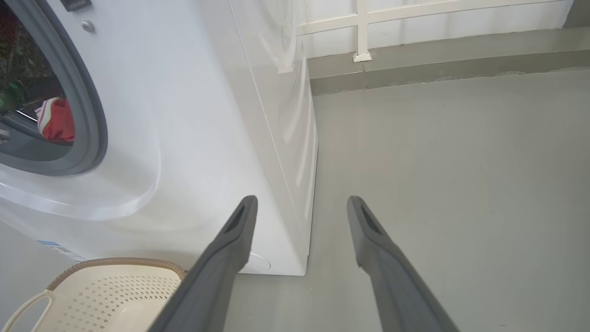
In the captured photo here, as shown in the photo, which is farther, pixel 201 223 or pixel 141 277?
pixel 141 277

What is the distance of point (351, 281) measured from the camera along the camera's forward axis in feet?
1.317

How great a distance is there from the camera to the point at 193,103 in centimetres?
16.9

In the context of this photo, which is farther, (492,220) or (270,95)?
(492,220)

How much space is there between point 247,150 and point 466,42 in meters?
1.066

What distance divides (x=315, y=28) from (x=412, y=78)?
1.323 ft

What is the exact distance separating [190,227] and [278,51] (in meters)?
0.260

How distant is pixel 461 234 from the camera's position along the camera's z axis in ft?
1.386

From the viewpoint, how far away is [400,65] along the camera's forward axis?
0.811m

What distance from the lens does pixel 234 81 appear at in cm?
16.4

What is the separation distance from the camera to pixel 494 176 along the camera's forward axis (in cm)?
50.1

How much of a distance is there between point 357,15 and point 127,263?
911mm

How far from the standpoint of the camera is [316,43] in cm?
86.4

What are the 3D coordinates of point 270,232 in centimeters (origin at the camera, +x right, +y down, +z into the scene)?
(-3.1, 8.2, 28.9)

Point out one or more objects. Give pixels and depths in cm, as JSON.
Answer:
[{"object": "clothes", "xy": [57, 122], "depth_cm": 29.6}]

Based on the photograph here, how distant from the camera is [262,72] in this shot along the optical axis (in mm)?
220

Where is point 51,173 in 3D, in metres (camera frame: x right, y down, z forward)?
(-0.333, 0.006, 0.293)
